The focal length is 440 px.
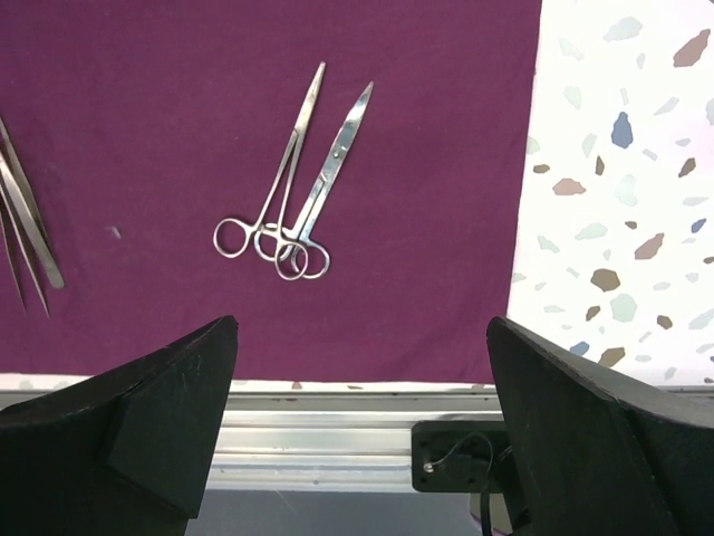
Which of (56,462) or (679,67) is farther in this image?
(679,67)

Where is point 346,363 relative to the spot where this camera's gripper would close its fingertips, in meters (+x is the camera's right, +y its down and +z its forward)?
(-0.014, 0.050, 0.191)

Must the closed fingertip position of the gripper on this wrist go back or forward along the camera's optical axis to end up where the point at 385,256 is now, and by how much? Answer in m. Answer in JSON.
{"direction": "forward", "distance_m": 0.155}

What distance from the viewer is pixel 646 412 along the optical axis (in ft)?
0.225

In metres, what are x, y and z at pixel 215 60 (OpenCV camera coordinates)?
(-0.091, -0.129, 0.263)

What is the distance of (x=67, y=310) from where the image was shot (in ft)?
1.107

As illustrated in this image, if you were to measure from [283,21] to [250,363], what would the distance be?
0.240 metres

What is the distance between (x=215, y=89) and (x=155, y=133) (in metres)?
0.050

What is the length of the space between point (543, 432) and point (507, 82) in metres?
0.221

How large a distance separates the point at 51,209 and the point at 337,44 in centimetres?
22.8

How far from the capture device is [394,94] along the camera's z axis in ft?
0.868

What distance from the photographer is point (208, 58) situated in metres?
0.262

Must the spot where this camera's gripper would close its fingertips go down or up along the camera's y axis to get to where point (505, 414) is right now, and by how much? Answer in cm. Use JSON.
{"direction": "down", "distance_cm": 2.4}

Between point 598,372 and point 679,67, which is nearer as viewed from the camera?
point 598,372

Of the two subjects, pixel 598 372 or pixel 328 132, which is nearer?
pixel 598 372

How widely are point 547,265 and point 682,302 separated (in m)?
0.102

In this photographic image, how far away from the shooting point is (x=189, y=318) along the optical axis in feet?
1.093

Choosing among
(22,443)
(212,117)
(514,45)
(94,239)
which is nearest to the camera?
(22,443)

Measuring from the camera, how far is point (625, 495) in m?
0.072

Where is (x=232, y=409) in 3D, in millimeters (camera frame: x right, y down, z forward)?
(-112, 113, 367)

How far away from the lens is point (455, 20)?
0.811 ft

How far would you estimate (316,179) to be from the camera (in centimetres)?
28.7

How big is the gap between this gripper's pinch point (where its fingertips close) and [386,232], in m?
0.157

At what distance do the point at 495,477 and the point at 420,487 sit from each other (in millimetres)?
68

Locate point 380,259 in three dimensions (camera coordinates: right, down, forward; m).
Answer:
(0.010, -0.011, 0.306)

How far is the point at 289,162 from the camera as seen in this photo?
284 mm

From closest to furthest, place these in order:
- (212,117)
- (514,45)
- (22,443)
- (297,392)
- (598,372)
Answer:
(22,443), (598,372), (514,45), (212,117), (297,392)
